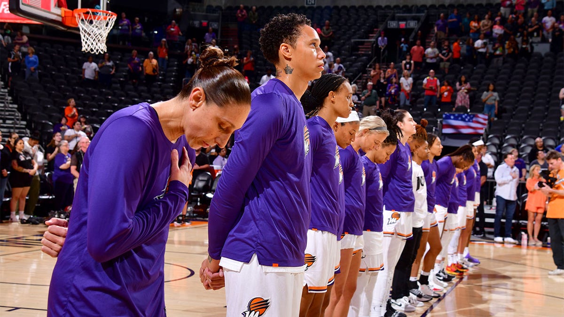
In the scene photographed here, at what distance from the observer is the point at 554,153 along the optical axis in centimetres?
914

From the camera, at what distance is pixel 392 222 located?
217 inches

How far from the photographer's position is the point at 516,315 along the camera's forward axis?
6.25 m

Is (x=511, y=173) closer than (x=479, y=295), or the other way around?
(x=479, y=295)

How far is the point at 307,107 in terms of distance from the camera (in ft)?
12.5

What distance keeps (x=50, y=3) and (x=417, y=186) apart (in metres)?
4.97

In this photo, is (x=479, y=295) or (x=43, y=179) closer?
(x=479, y=295)

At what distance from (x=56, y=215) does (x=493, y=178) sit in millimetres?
9433

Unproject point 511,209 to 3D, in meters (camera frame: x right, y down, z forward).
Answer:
(4.67, 1.04, 11.93)

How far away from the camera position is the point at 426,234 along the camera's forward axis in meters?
6.61

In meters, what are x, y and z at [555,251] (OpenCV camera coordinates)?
(4.15, 1.42, 8.89)

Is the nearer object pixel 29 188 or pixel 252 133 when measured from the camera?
pixel 252 133

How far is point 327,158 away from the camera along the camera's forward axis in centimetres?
325

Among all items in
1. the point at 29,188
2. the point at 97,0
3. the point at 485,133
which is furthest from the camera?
the point at 485,133

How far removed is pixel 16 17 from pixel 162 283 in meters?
7.08

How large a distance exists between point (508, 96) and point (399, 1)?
9.30 m

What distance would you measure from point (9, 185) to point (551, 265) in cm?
980

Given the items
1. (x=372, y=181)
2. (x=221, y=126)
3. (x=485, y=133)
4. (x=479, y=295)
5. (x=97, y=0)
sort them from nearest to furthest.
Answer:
(x=221, y=126) → (x=372, y=181) → (x=479, y=295) → (x=97, y=0) → (x=485, y=133)

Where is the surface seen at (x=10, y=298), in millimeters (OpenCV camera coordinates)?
(-2582, 1337, 5574)

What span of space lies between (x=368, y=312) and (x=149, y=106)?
12.3 feet

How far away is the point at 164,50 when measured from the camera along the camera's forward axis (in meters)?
19.7

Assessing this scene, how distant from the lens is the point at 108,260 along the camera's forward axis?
1.66 m

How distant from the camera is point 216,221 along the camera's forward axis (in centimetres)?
240
